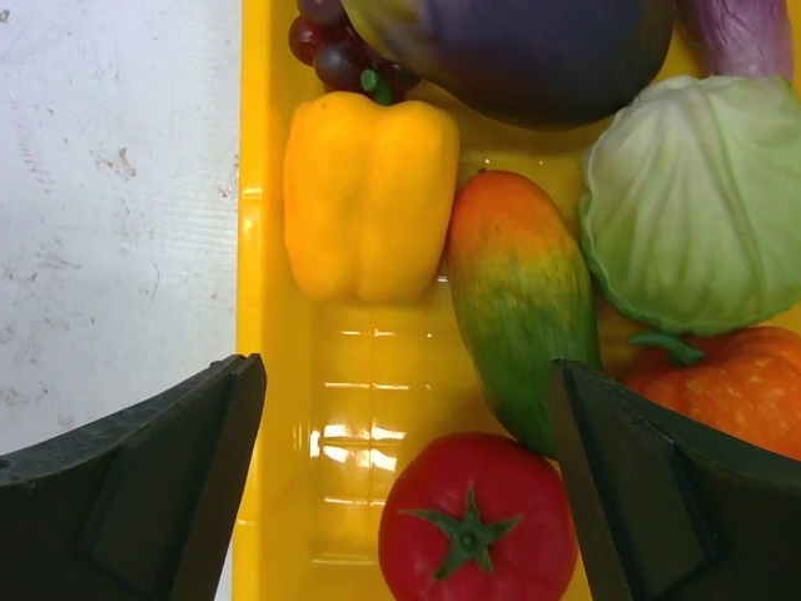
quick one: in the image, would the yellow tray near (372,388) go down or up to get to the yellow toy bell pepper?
up
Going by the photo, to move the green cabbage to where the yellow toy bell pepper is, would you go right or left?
left
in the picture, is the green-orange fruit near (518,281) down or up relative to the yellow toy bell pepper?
down
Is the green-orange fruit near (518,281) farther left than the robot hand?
no
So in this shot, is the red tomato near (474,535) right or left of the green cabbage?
left
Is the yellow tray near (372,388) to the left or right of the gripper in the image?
left
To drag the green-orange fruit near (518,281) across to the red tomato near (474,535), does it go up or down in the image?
down
